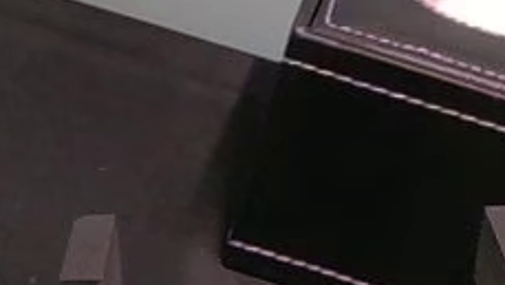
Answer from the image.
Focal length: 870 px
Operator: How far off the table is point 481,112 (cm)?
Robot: 8.8 centimeters
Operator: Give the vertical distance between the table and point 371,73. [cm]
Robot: 8.9 centimeters
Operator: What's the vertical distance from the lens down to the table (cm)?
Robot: 21.1 centimeters
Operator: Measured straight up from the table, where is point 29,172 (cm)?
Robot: 0.0 centimeters
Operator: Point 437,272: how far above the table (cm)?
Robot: 2.7 centimeters
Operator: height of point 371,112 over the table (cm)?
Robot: 7.7 centimeters
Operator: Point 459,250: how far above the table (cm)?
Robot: 3.8 centimeters
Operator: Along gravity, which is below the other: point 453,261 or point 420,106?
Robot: Point 453,261
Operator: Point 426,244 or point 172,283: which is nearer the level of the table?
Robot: Point 172,283
